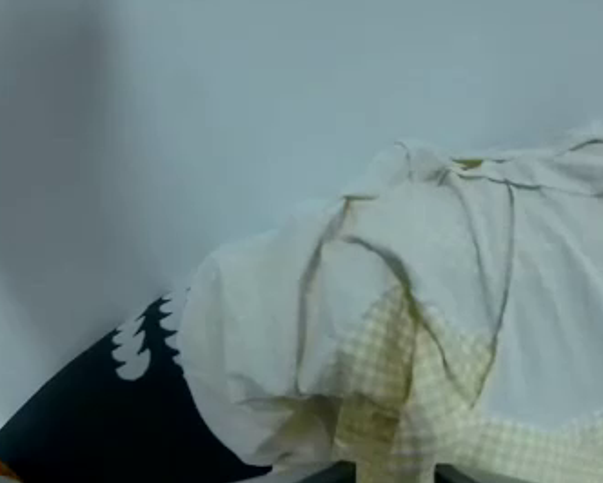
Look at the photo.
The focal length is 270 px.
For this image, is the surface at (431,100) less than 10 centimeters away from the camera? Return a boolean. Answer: False
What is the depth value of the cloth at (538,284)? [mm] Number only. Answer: 95
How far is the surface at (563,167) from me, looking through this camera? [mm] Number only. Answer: 124
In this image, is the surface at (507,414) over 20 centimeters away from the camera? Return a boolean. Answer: False
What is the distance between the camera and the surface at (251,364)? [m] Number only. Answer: 0.137
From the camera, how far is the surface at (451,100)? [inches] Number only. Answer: 10.8
